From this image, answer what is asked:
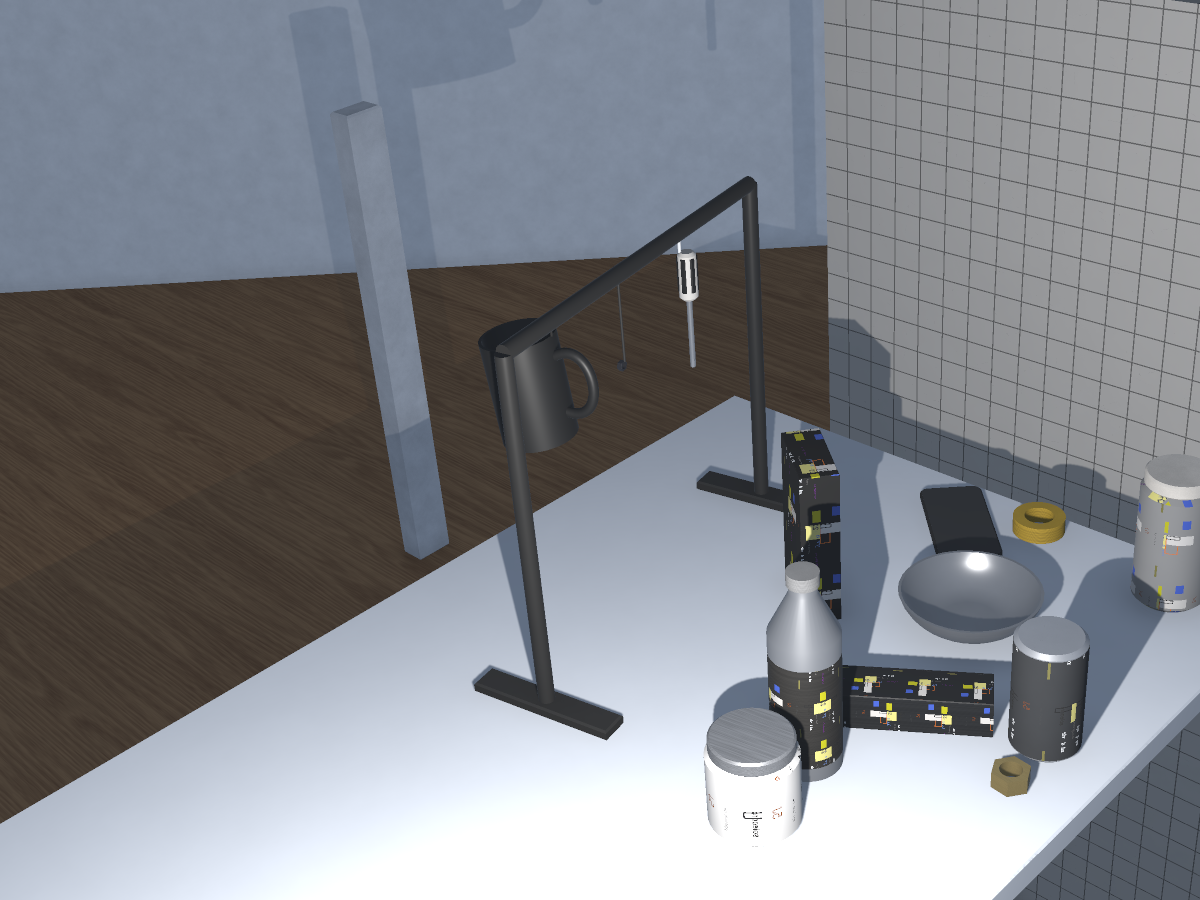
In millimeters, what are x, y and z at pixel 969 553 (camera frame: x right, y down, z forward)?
(389, 109, 1713)

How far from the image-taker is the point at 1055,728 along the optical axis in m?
1.46

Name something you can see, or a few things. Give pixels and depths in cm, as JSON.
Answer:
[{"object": "screwdriver", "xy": [688, 290], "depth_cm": 163.5}, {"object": "box", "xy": [918, 700], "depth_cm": 151.2}]

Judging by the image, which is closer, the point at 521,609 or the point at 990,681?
the point at 990,681

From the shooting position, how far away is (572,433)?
4.958 feet

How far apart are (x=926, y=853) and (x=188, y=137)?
372.8 cm

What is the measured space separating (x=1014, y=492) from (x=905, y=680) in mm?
675

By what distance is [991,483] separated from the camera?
2164 millimetres

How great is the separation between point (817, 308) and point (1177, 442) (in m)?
2.42

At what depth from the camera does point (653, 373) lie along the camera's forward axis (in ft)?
13.37

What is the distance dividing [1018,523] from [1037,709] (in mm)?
376

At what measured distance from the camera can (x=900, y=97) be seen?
6.599 feet

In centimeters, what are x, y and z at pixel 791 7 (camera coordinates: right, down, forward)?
(51.1, -118.0, 433.9)

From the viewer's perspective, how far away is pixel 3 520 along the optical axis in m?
3.72

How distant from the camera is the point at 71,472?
12.744ft

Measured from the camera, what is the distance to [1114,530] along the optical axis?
80.64 inches

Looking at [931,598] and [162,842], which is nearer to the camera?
[162,842]

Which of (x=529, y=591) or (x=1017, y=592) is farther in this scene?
(x=1017, y=592)
